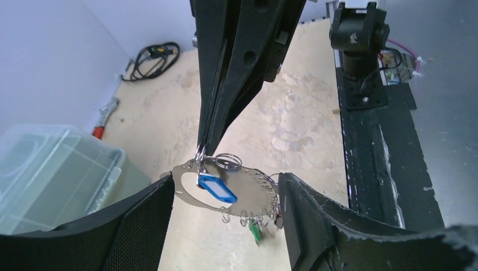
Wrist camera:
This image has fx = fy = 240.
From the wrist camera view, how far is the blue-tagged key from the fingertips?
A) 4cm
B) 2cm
A)
